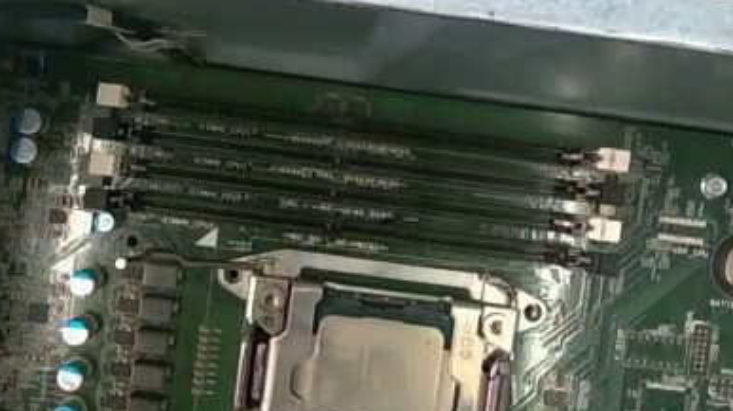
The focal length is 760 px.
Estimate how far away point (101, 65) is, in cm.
23.4
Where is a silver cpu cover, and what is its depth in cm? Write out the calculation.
Location: (415, 360)
Edge pixels: (241, 362), (507, 396)
Apparent size = √((507 - 241)² + (396 - 362)²) = 268 px
Real size ≈ 8.2 cm
Depth = focal length × real size / apparent size = 760 × 8.2 / 268 = 23.3 cm
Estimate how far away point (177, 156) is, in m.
0.23
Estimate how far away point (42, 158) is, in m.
0.23
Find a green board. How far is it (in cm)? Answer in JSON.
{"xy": [650, 370], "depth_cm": 23.4}
